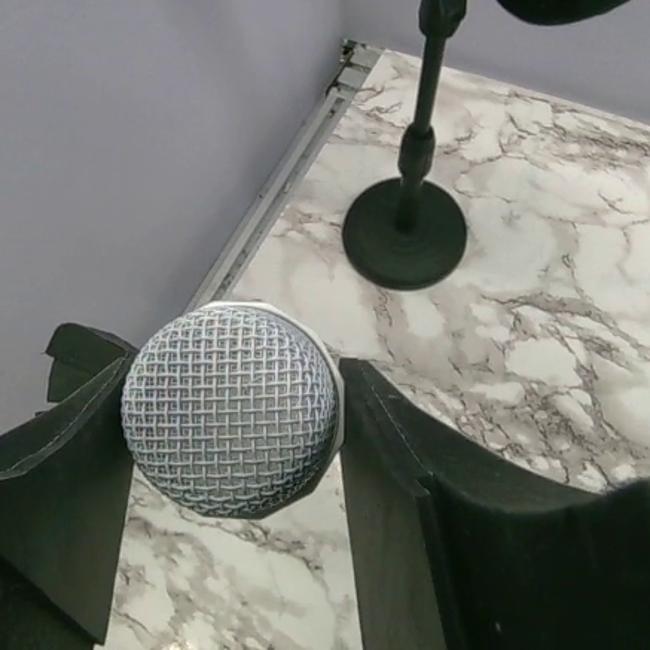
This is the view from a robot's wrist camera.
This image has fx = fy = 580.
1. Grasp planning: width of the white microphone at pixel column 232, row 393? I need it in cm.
4.6 centimetres
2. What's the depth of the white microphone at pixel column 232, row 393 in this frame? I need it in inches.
4.7 inches
